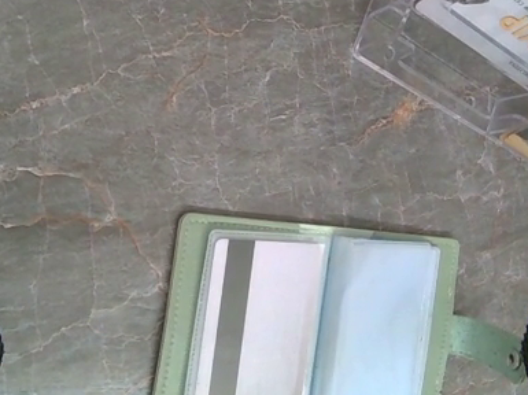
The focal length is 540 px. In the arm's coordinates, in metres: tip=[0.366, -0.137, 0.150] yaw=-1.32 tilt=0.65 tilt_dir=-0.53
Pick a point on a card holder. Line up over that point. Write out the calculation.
Card holder: at (309, 344)
Where the gripper would land: (103, 213)
Offset right in the picture: about 0.090 m
Offset up in the picture: about -0.067 m
Picture right, in the arm's axes = (cos(yaw), sin(yaw)) = (cos(-1.32), sin(-1.32)) = (0.248, -0.969)
Picture up, in the arm's axes = (-sin(yaw), cos(yaw)) = (0.969, 0.248)
Move = offset right * picture right + offset up * picture up = 0.090 * (0.248, -0.969) + (-0.067) * (0.969, 0.248) = (-0.043, -0.104) m
Goal = tip + move = (0.366, -0.137) + (-0.043, -0.104) = (0.323, -0.241) m
Length of the move = sqrt((-0.043)^2 + (-0.104)^2) = 0.113 m
Lined up to begin with (within 0.02 m)? 0.113 >= 0.02, so no
